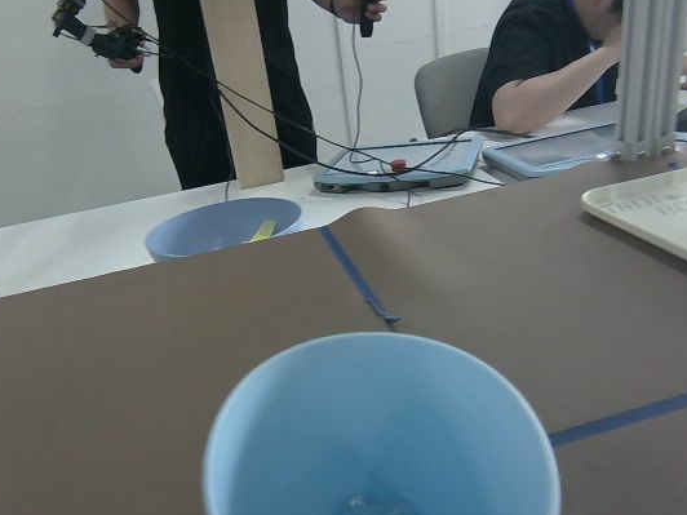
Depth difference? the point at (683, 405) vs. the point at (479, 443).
I'd say 0.161 m.
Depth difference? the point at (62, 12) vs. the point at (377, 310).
I'd say 0.716 m.
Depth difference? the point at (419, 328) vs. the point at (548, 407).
I'd say 0.098 m.
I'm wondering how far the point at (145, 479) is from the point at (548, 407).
Looks like 0.236 m.
